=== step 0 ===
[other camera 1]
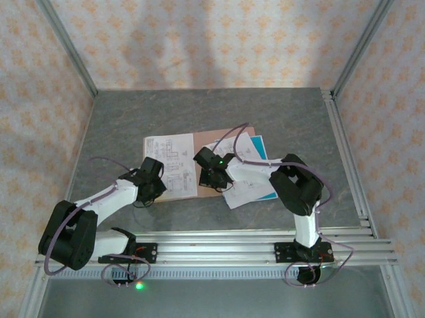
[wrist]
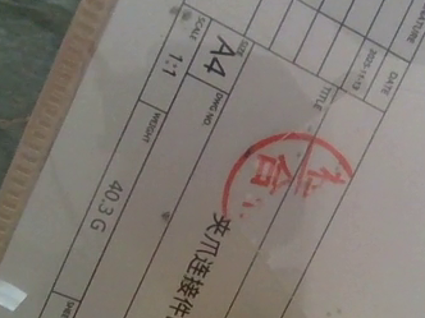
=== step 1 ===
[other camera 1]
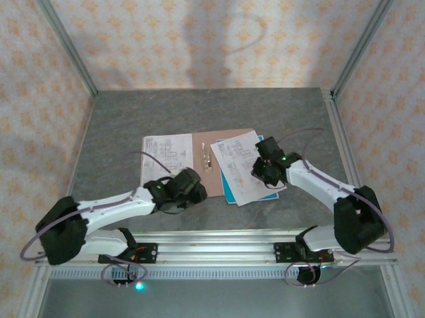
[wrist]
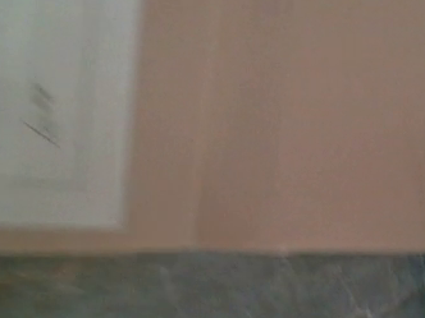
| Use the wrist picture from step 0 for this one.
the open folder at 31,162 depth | 8.4 centimetres |
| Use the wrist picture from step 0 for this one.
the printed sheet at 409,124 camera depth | 8.7 centimetres |
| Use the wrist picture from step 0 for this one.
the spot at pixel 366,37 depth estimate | 8.5 centimetres |
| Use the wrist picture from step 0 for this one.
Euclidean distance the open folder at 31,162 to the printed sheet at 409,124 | 6.4 centimetres |
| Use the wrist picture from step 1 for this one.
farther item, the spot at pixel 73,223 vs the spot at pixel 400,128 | the spot at pixel 400,128 |
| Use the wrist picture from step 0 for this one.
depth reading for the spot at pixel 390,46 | 8.5 centimetres |
